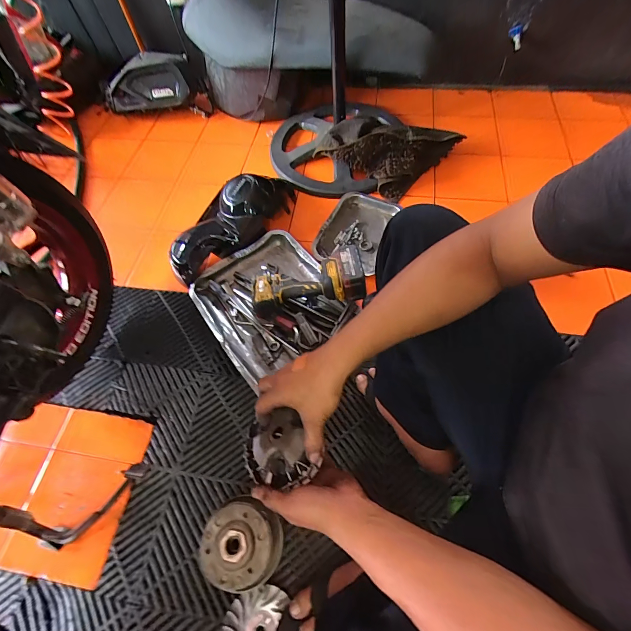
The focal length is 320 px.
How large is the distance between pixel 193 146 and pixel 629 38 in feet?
4.982

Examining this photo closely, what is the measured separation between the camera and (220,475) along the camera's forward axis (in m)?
0.635

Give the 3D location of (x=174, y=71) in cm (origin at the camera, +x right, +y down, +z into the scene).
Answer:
(-49.2, -85.0, 112.0)

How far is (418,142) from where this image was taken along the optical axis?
0.907 meters

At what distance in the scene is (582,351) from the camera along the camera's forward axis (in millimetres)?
240

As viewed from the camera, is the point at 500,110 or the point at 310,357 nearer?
the point at 310,357

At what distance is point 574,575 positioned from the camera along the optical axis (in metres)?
0.243

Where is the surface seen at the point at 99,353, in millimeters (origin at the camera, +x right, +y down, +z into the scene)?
(-523, 93, 776)

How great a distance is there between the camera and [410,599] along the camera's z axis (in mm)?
277

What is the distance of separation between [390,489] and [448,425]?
0.865 feet

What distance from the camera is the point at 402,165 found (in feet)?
2.967

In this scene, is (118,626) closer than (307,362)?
No

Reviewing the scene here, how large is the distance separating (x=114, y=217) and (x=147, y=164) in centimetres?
24.8

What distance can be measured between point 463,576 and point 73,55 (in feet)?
6.403

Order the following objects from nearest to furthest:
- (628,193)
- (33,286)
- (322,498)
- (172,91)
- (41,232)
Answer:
(628,193)
(322,498)
(33,286)
(41,232)
(172,91)

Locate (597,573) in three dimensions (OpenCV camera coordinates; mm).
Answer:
(199, 181, 226)

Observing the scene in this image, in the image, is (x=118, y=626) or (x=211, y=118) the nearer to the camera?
(x=118, y=626)

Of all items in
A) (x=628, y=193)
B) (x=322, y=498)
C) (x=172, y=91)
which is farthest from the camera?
(x=172, y=91)

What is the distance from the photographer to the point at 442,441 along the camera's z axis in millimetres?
526

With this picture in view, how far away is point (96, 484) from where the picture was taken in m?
0.641

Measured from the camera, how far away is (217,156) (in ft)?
4.015

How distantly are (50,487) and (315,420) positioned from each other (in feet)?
2.098

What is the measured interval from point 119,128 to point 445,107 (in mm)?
1252
